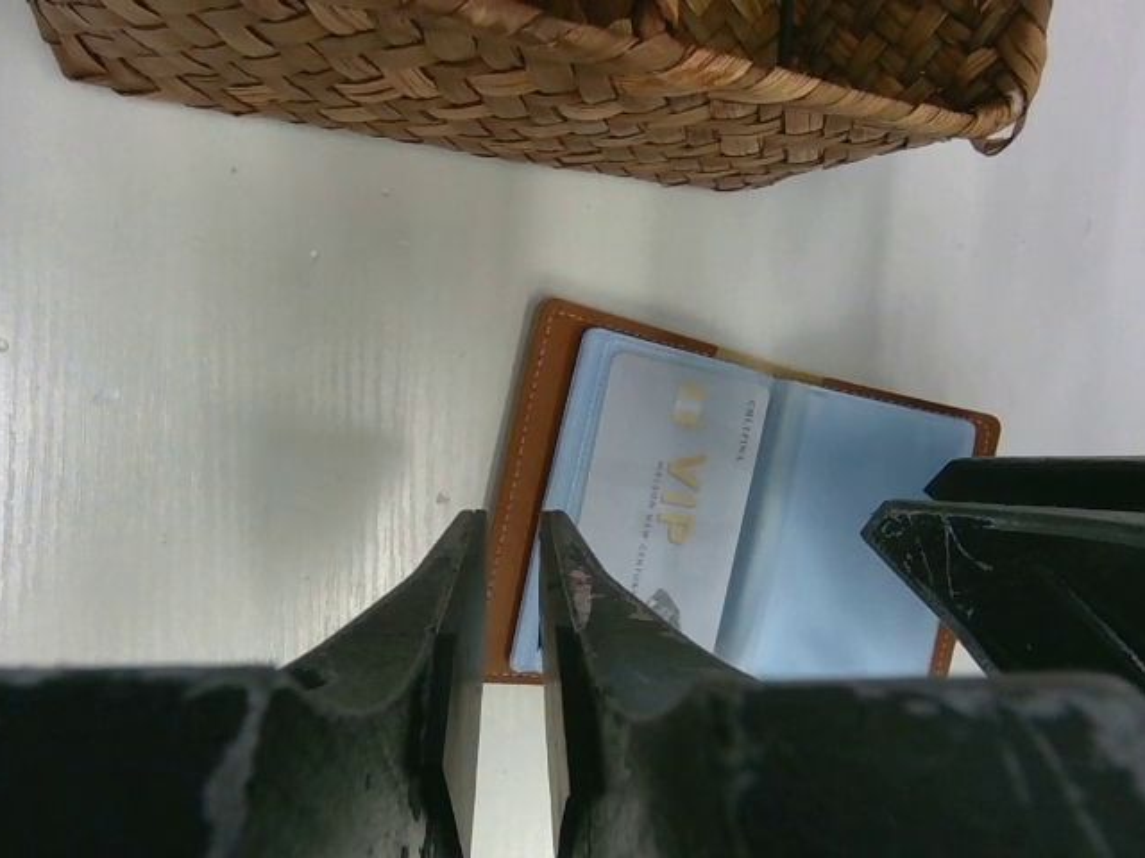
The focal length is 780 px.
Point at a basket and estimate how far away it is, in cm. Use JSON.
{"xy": [712, 93], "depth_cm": 13.6}
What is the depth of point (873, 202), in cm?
25.3
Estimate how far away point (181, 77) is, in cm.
14.7
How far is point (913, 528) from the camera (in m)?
0.17
